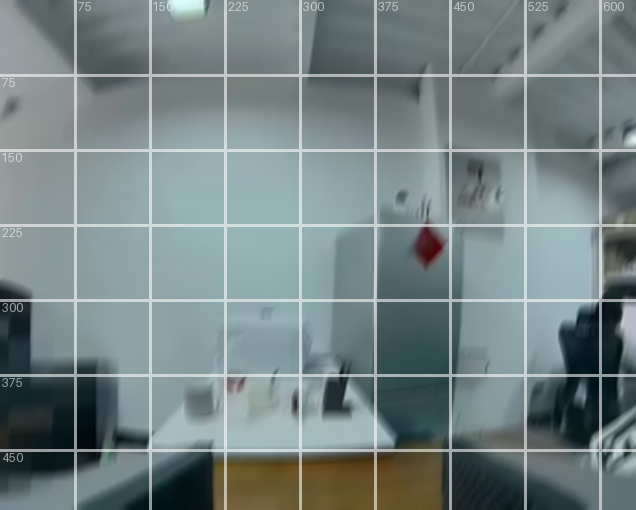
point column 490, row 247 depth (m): 1.6
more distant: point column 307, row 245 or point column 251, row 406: point column 307, row 245
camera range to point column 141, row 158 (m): 1.7
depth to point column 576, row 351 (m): 1.3
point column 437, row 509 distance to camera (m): 0.3
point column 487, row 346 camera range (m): 1.6
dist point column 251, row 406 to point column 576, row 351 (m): 2.0
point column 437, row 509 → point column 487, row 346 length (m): 1.5
